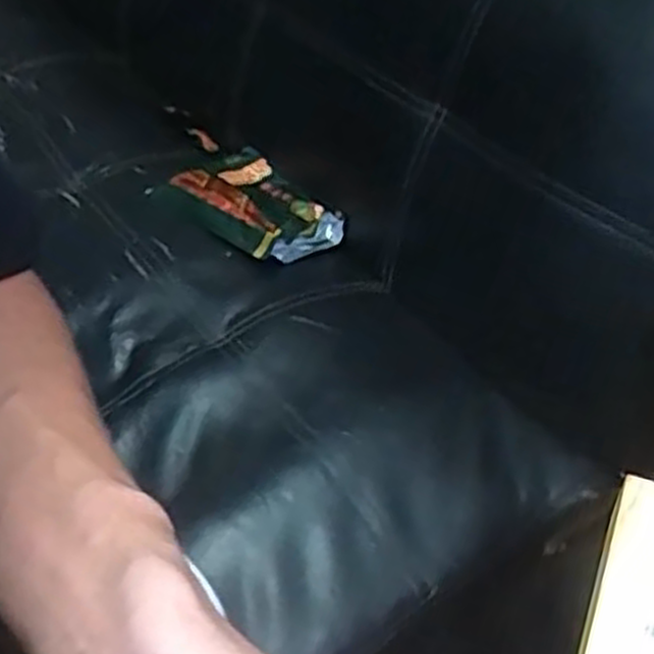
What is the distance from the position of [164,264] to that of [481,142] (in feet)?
1.268

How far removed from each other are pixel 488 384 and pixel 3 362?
1.969ft

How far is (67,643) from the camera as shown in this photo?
27.0 cm

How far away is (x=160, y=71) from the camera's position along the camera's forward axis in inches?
57.79

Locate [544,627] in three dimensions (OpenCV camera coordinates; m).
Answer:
(0.204, 0.280, 0.740)

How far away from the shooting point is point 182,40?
1405 mm

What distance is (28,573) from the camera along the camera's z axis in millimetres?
289

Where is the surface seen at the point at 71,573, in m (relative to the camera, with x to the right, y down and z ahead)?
(-0.080, 0.079, 0.281)

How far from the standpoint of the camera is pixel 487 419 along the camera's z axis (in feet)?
2.650

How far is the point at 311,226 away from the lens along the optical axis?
1.007 meters

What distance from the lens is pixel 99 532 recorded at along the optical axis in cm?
28.7

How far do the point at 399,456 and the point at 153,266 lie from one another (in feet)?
1.243

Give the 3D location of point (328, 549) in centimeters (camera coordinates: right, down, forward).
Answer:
(0.5, 18.9, 70.5)

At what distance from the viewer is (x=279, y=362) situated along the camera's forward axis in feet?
2.764

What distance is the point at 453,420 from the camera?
811 mm
